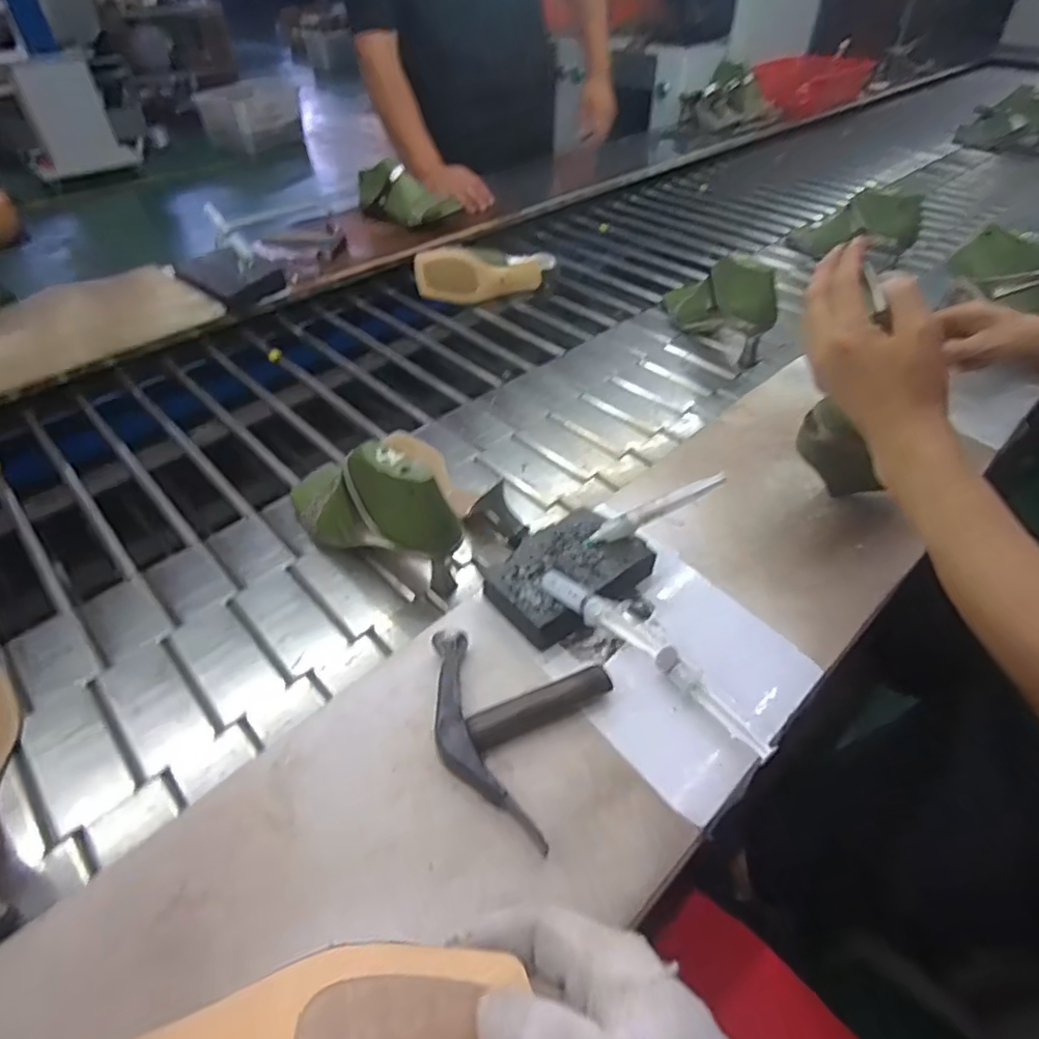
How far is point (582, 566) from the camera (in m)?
0.52
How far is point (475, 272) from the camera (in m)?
1.02
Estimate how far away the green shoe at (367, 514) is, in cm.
61.3
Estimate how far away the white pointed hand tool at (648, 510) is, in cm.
53.0
